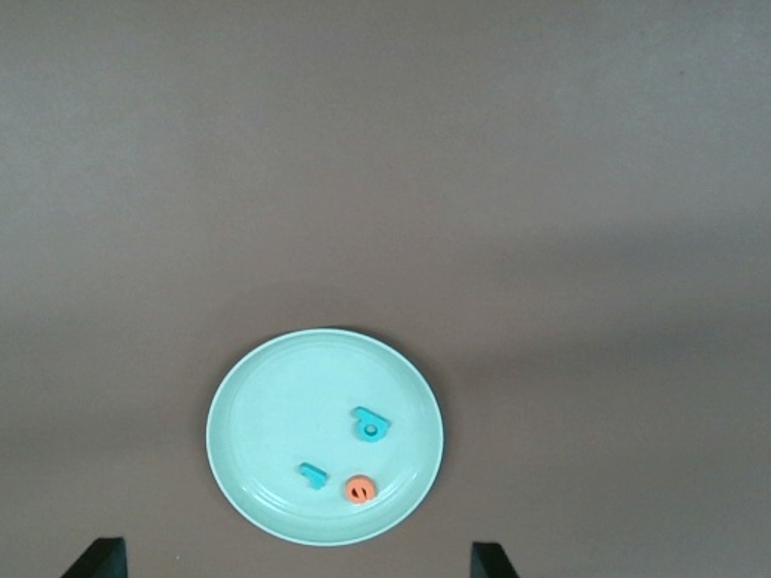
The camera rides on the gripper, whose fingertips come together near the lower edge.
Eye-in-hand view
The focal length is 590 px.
**Question:** From fingertips to the glossy mint-green plate at pixel column 283, row 407, what's the distance? Round it.
**Answer:** About 34 cm straight-line.

